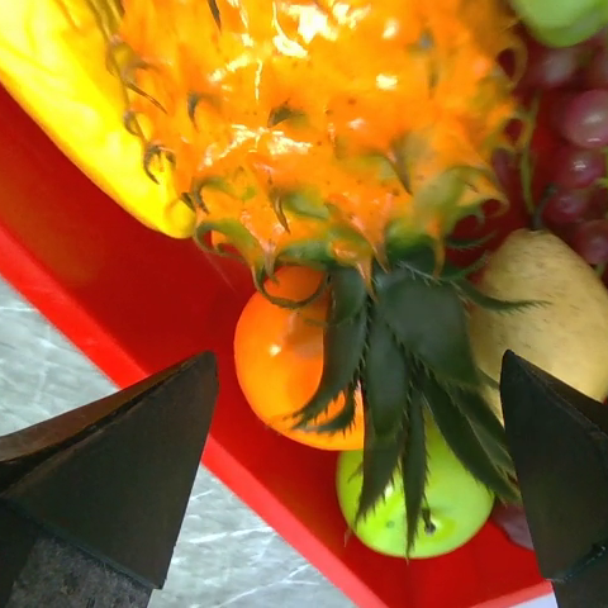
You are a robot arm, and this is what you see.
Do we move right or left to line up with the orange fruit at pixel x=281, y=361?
left

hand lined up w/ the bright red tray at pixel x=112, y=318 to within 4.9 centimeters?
no

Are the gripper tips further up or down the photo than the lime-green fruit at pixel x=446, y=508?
up

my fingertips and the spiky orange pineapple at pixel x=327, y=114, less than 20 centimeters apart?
yes

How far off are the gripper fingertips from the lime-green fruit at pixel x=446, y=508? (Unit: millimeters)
111 millimeters

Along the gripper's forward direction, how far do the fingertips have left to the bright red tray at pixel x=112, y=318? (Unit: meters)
0.015 meters

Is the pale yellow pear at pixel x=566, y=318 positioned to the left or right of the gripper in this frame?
right

